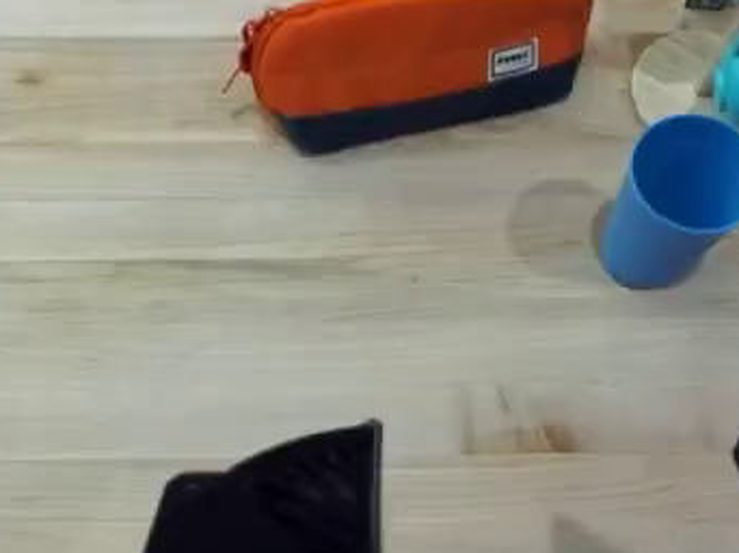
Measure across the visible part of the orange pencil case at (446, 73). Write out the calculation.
Actual size ≈ 22.9 cm
Opposite edges: (247, 73), (575, 73)
Apparent size = 575 - 247 = 328 px
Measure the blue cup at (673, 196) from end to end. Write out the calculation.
Actual size ≈ 10.9 cm
Opposite edges: (606, 265), (738, 132)
Apparent size = √((738 - 606)² + (265 - 132)²) = 187 px
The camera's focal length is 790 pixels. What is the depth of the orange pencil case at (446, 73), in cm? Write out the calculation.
Distance = focal length · actual size / apparent size = 790 · 22.9 / 328 = 55.2 cm
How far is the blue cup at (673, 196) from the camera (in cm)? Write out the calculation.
Distance = focal length · actual size / apparent size = 790 · 10.9 / 187 = 46.0 cm
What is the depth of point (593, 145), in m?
0.565
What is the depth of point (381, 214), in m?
0.549
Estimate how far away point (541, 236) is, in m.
0.544
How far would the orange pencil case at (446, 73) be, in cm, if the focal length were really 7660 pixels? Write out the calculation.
Distance = focal length · actual size / apparent size = 7660 · 22.9 / 328 = 534.8 cm
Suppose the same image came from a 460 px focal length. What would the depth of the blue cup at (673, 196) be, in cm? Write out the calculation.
Distance = focal length · actual size / apparent size = 460 · 10.9 / 187 = 26.8 cm
